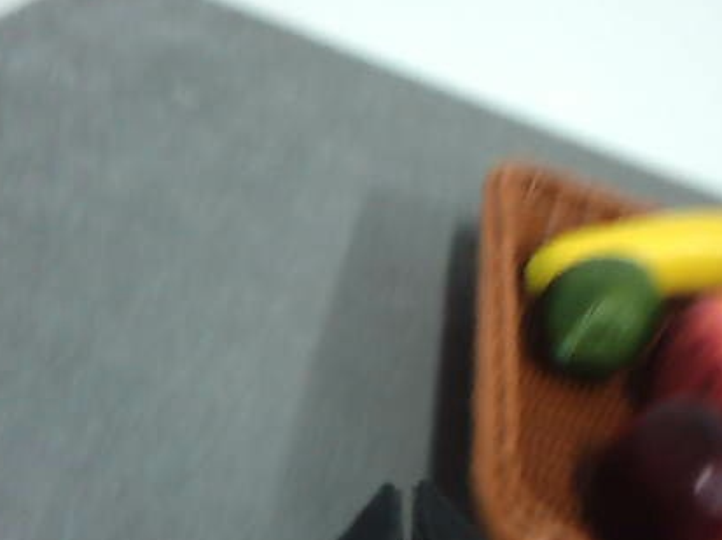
### For a grab at the centre of this view, which way would the grab be too far relative to the banana, left or right?
left

### Which side of centre would the banana appear on in a copy of this photo wrongly mirrored left-to-right twice, right or left?
right

